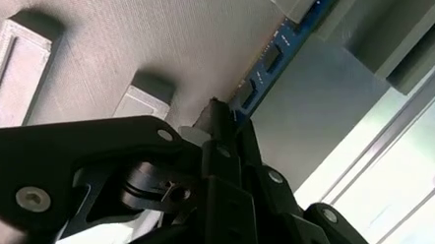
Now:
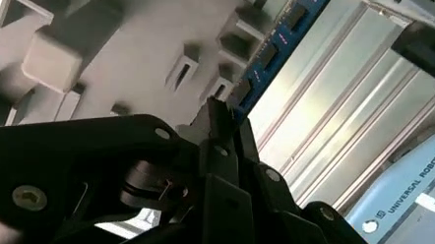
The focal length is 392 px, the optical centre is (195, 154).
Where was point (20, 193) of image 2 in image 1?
on the gripper
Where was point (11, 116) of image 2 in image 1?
out of view
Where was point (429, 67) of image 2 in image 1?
out of view
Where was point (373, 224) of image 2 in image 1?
out of view
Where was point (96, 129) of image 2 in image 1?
on the gripper
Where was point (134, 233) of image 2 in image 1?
out of view
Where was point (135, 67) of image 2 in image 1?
out of view
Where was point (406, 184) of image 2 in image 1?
out of view
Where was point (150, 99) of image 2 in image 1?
[227, 57]
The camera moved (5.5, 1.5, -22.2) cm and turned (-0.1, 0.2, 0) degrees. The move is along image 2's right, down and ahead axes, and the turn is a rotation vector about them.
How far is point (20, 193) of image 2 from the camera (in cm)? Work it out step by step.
Match in image 1: it moves with the camera, so can't triangulate
Depth ≈ 7.5 cm
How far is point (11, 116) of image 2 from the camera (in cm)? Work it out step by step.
Match in image 1: out of view, so can't triangulate
Depth ≈ 33.9 cm
